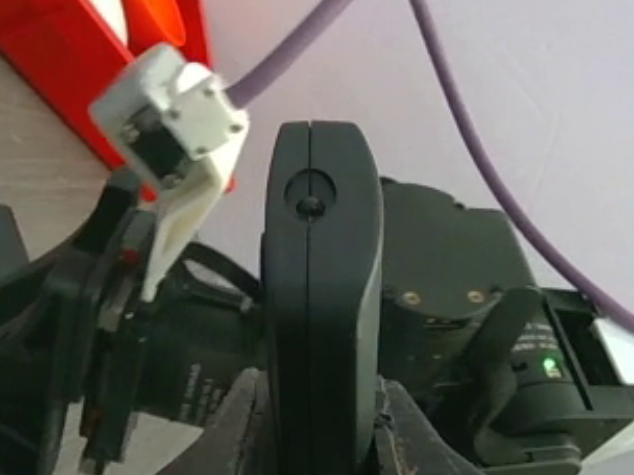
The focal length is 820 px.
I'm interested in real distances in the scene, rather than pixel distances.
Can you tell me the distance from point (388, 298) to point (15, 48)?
1.351ft

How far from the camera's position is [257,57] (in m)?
0.855

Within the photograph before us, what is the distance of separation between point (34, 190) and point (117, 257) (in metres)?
0.281

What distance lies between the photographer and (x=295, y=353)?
9.2 centimetres

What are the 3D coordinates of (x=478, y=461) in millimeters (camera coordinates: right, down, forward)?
(62, 86, 306)

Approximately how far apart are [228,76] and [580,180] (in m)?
0.373

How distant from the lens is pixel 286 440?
0.330ft

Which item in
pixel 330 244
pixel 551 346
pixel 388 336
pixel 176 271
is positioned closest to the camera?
pixel 330 244

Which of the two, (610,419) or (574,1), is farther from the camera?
(574,1)

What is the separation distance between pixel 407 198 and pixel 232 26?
2.074 ft

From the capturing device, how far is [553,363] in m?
0.324

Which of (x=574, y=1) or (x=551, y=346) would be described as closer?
(x=551, y=346)

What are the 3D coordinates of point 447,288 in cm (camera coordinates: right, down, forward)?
(4.0, 1.6, 25.2)

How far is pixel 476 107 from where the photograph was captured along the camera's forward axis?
0.821m

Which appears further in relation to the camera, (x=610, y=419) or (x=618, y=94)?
(x=618, y=94)

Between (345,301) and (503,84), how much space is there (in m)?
0.764

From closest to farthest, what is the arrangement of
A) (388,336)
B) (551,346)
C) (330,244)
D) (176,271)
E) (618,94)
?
(330,244) → (388,336) → (176,271) → (551,346) → (618,94)

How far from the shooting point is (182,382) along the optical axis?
299 mm

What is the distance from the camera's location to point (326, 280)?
9.0 centimetres

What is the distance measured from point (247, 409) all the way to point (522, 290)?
164 millimetres

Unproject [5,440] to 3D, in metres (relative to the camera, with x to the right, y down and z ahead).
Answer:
(-0.117, 0.077, 0.307)

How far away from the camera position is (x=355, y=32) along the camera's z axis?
0.836 meters

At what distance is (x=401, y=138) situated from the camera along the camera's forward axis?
2.742ft
